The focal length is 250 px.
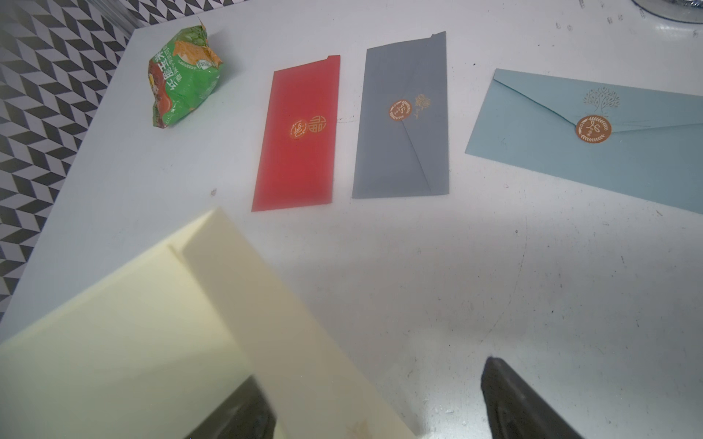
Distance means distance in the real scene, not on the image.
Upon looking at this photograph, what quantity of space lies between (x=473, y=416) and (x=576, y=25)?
403 millimetres

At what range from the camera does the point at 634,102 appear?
0.238 meters

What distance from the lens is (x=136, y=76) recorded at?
0.495 metres

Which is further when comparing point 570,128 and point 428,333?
point 570,128

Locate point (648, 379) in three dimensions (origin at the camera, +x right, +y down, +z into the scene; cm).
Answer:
(20.8, 10.4, 18.0)

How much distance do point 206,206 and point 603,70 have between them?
1.628 feet

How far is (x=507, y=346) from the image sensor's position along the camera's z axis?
0.682 feet

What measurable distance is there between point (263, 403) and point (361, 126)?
29.7cm

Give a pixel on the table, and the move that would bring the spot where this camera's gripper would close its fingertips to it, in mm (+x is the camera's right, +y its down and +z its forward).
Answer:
(418, 284), offset (50, 1, 145)

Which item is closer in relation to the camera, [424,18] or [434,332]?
[434,332]

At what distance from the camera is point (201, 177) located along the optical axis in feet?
1.185

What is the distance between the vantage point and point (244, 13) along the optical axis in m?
0.470

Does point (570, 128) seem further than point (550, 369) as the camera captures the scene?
Yes

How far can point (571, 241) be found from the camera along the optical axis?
219mm

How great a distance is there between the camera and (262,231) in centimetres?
30.5

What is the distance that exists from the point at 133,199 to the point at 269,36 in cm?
33.8

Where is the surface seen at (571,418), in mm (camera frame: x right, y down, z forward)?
(153, 134, 184)

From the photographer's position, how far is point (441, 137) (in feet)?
0.924
